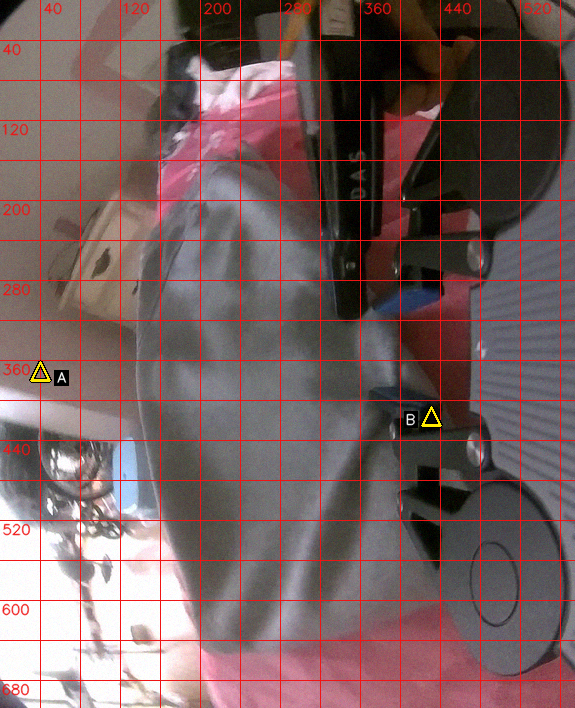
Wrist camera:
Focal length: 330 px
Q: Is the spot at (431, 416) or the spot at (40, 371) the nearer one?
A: The spot at (431, 416), by the look of it.
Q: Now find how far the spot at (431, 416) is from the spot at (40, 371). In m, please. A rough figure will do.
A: They're about 1.39 metres apart.
